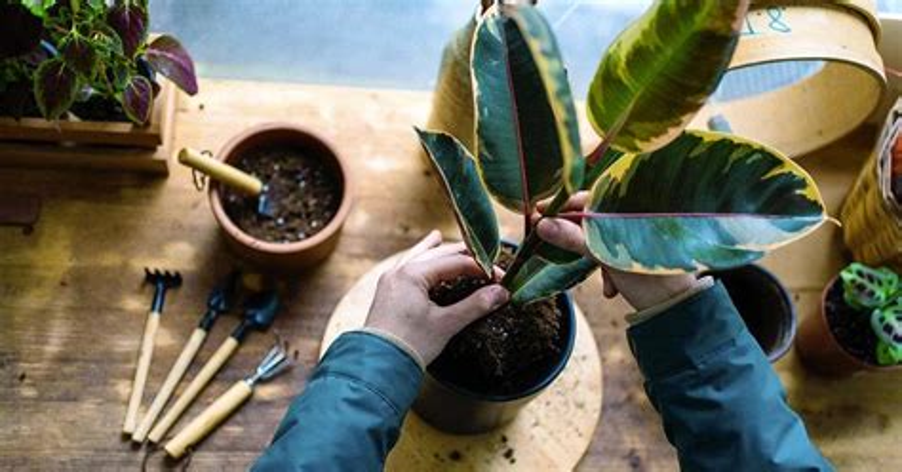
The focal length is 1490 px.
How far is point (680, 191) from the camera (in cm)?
111.0
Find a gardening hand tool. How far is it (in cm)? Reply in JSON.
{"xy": [191, 349], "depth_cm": 148.3}
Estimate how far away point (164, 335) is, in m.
1.50
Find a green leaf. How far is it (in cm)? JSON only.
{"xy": [699, 206], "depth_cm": 110.5}
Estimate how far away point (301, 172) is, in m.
1.53
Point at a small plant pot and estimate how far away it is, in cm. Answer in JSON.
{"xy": [486, 406], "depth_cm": 135.5}
